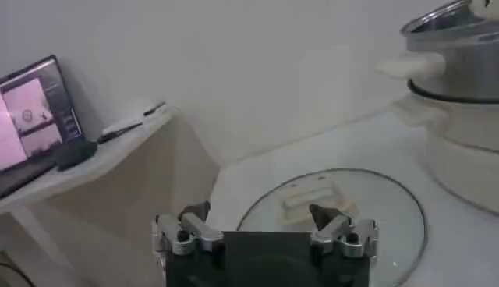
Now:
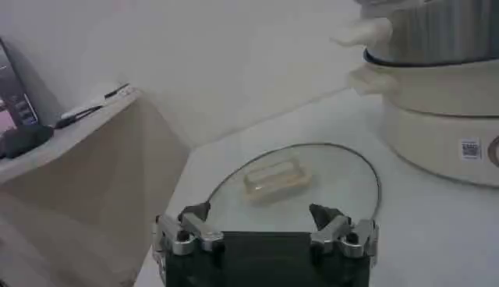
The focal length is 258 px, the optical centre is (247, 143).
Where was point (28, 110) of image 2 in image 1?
[73, 124]
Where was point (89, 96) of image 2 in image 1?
[128, 112]
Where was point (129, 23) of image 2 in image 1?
[171, 46]
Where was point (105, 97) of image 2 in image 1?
[144, 115]
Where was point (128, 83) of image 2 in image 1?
[164, 102]
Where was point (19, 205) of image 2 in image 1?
[55, 212]
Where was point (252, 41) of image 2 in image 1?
[286, 65]
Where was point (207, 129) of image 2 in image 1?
[237, 148]
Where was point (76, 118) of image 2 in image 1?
[116, 134]
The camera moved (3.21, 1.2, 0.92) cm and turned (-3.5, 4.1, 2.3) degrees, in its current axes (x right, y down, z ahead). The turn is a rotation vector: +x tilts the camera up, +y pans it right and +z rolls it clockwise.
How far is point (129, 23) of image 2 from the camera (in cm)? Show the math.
In image 1: (171, 46)
Lens distortion: small
With the camera's turn undone = (171, 46) rotated by (3.5, -4.1, -2.3) degrees = (144, 29)
Shift in x = 144 − 129 = 15 px
Pixels from centre = 144 − 247 = -103 px
Depth = (focal length × move right − pixels from centre × move ahead) / shift = (258 × 3.21 − (-103) × 0.92) / 15 = (828.18 − (-94.76)) / 15 = 922.94 / 15 = 61.5 cm
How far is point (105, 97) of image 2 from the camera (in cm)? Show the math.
In image 1: (144, 115)
Lens distortion: small
With the camera's turn undone = (144, 115) rotated by (3.5, -4.1, -2.3) degrees = (120, 102)
Shift in x = 120 − 105 = 15 px
Pixels from centre = 120 − 247 = -127 px
Depth = (focal length × move right − pixels from centre × move ahead) / shift = (258 × 3.21 − (-127) × 0.92) / 15 = (828.18 − (-116.84)) / 15 = 945.02 / 15 = 63.0 cm
